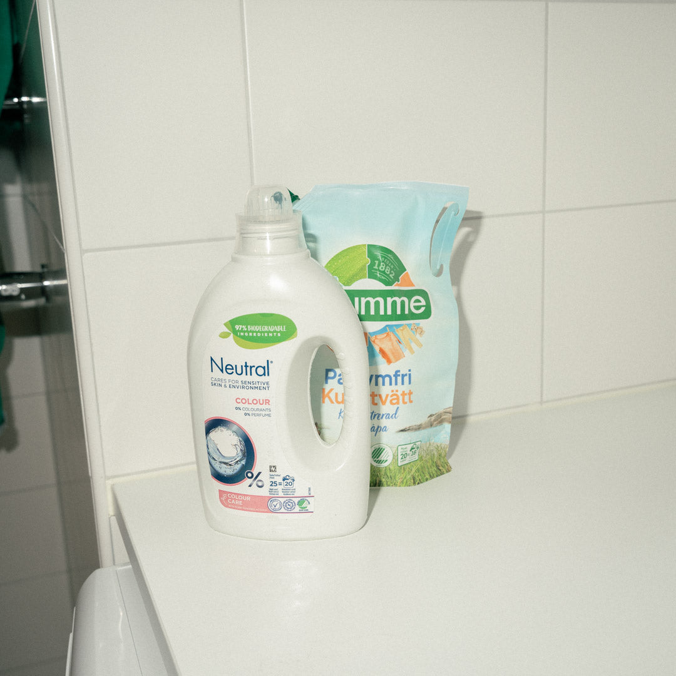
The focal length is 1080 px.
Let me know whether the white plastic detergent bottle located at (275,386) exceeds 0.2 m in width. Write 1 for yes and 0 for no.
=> 0
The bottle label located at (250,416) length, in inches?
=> 5.9 in
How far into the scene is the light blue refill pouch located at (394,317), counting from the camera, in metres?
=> 0.876 m
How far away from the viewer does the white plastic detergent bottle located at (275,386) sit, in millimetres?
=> 807 mm
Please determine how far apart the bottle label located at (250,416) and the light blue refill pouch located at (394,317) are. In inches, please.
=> 5.8 in
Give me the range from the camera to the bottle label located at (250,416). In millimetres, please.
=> 814 mm
